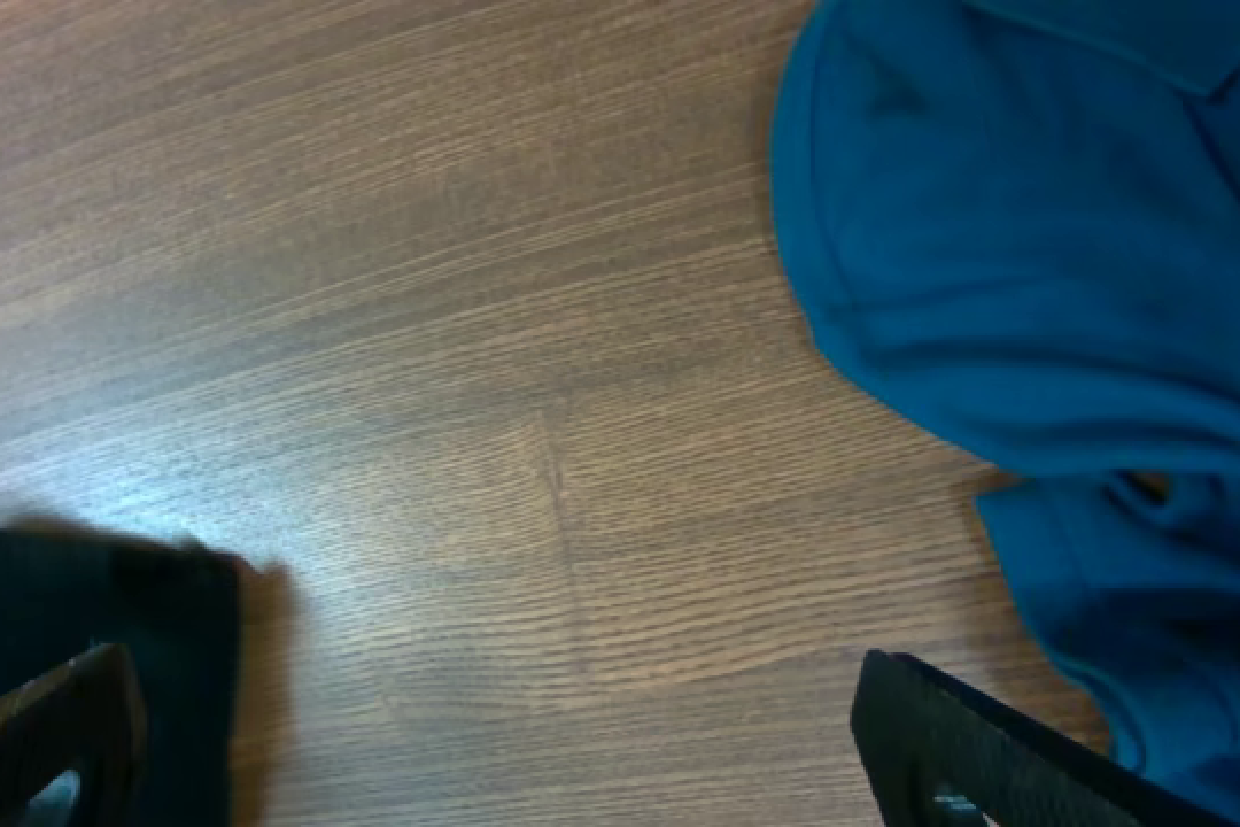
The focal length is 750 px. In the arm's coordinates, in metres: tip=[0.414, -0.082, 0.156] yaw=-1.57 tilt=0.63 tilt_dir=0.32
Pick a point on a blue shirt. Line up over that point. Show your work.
Blue shirt: pixel (1013, 136)
Spot straight below the gripper: (621, 592)
Offset right in the picture ~ 0.124 m
Offset up in the picture ~ 0.142 m
Picture right, in the arm's axes = (cos(yaw), sin(yaw)) = (cos(-1.57), sin(-1.57)) = (0.001, -1.000)
Picture up, in the arm's axes = (-sin(yaw), cos(yaw)) = (1.000, 0.001)
Move = offset right * picture right + offset up * picture up = 0.124 * (0.001, -1.000) + 0.142 * (1.000, 0.001) = (0.142, -0.124) m
Target = tip + move = (0.414, -0.082) + (0.142, -0.124) = (0.556, -0.206) m
Distance to move = sqrt(0.142**2 + (-0.124)**2) = 0.189 m
Lined up before the move (within 0.02 m)? 0.189 >= 0.02, so no
